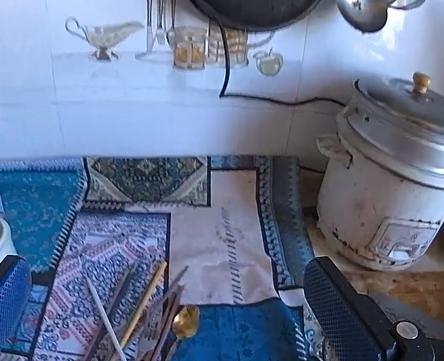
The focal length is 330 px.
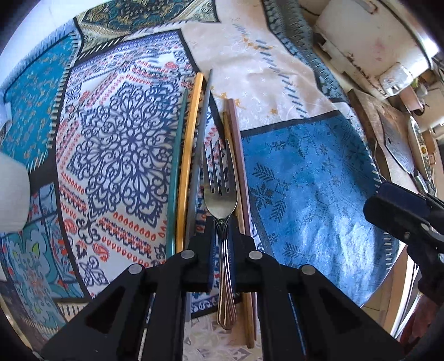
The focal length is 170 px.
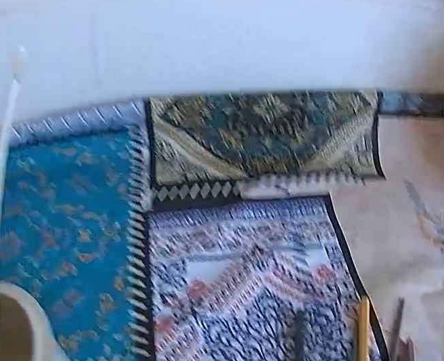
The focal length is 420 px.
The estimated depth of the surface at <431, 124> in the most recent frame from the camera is 43.5 cm.
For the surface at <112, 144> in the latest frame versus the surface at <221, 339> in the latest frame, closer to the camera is the surface at <221, 339> in the latest frame.
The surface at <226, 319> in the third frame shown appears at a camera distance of 29.7 cm.
